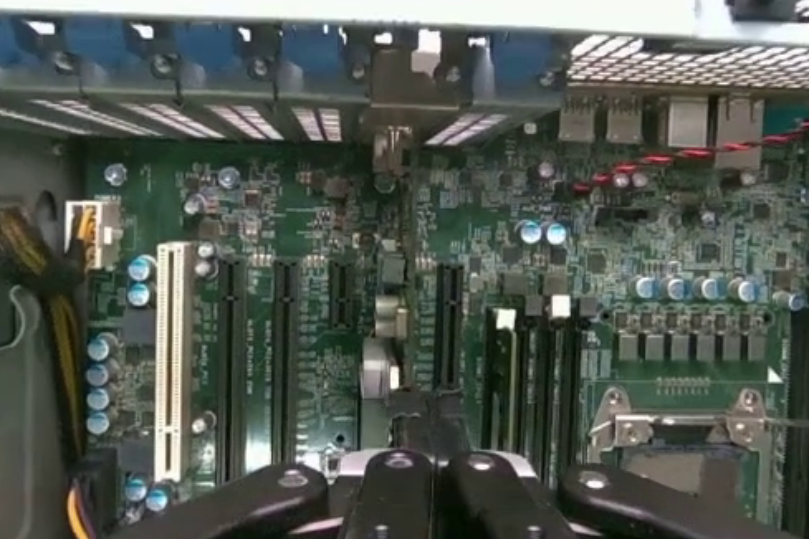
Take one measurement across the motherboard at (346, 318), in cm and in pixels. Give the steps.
True span ≈ 27.7 cm
Edges: (88, 318), (796, 318)
Apparent span = 796 - 88 = 708 px
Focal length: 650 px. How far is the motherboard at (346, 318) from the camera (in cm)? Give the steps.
Depth = focal length * true span / apparent span = 650 * 27.7 / 708 = 25.4 cm
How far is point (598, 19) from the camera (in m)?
0.100
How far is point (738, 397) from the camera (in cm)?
25.8
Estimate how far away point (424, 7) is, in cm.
9.8
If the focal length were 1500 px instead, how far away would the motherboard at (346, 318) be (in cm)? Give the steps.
Depth = focal length * true span / apparent span = 1500 * 27.7 / 708 = 58.7 cm
